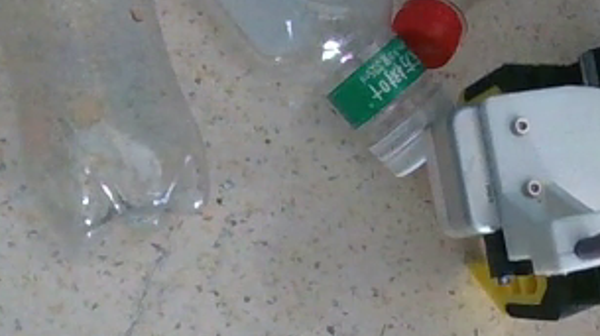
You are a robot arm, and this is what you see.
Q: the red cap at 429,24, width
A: 0.029 m.
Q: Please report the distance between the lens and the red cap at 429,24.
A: 0.325 m.
